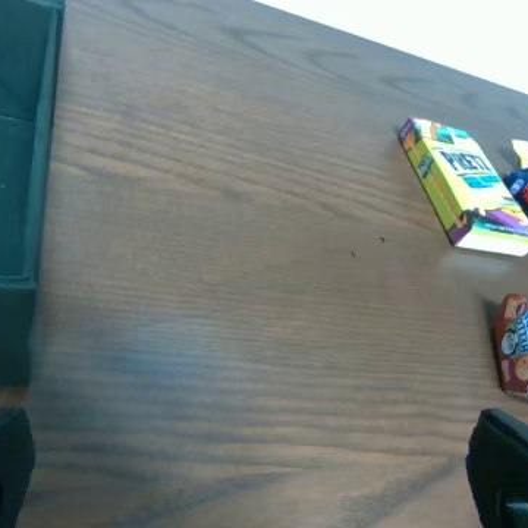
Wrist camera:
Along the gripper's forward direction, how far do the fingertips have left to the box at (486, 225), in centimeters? 28.9 cm
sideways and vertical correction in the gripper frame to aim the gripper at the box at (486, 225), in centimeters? 19.4 cm right, then 6.7 cm down
